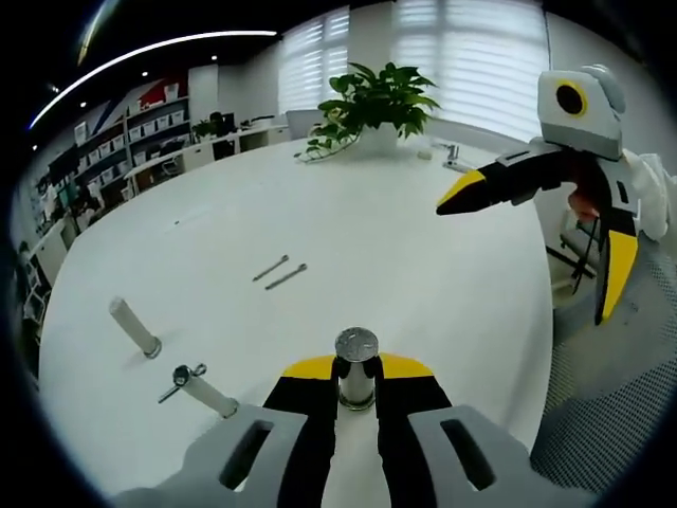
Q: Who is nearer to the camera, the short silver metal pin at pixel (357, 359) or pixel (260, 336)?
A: That would be the short silver metal pin at pixel (357, 359).
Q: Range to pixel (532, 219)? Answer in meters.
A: The depth is 0.393 m.
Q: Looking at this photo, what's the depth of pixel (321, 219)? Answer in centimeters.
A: 33.6 cm, roughly.
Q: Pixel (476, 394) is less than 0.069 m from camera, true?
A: Nope
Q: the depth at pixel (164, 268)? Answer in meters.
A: Somewhere near 0.234 m.
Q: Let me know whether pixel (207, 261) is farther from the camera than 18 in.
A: Nope
